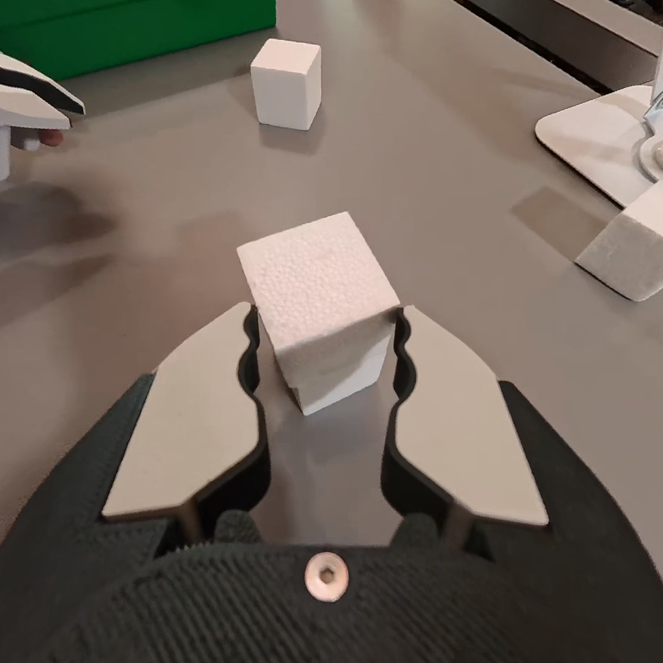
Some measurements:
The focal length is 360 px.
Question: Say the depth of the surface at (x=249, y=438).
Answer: I'd estimate 76 millimeters.

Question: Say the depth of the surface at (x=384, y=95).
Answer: I'd estimate 364 millimeters.

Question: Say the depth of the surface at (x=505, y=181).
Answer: I'd estimate 305 millimeters.

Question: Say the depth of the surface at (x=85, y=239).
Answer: I'd estimate 271 millimeters.

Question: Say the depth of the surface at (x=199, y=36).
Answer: I'd estimate 399 millimeters.

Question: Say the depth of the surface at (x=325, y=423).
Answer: I'd estimate 208 millimeters.

